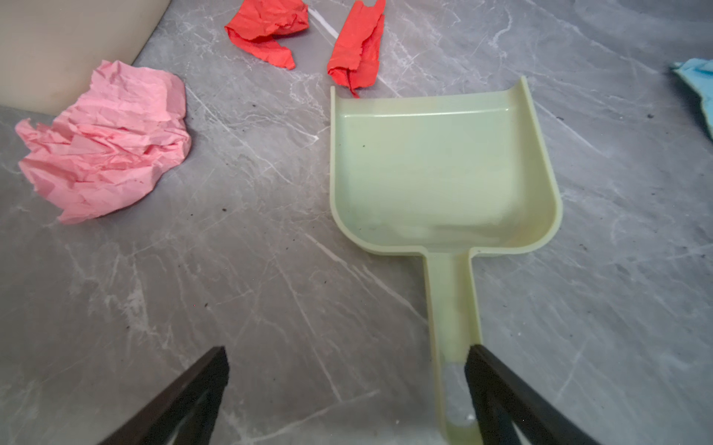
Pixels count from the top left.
<question>If the camera were centred on the pink wad located at [117, 139] and should pan to centre the pale green dustpan located at [444, 186], which pan direction would be an error, right or left?</question>
<answer>left</answer>
<question>If crop_x is updated from the pale green dustpan located at [444, 186]'s center x to the pink wad located at [117, 139]'s center x, does the crop move toward the right or left?</question>
<answer>left</answer>
